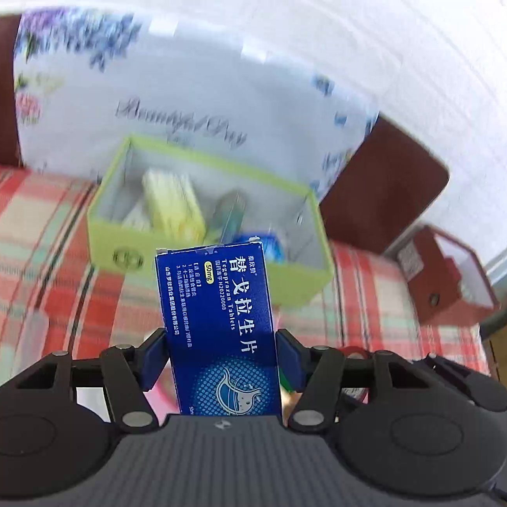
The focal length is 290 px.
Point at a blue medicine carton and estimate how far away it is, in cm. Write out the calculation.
Position in the image: (216, 310)
Edges: (167, 340), (272, 326)
Apparent size = √((272 − 167)² + (340 − 326)²) = 106 px
True size ≈ 4.6 cm
Distance from the camera = focal length × true size / apparent size = 290 × 4.6 / 106 = 12.6 cm
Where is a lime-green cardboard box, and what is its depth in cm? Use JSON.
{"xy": [277, 203], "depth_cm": 42.1}
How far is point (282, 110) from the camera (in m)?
0.310
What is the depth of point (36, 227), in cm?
31.7
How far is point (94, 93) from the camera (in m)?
0.283
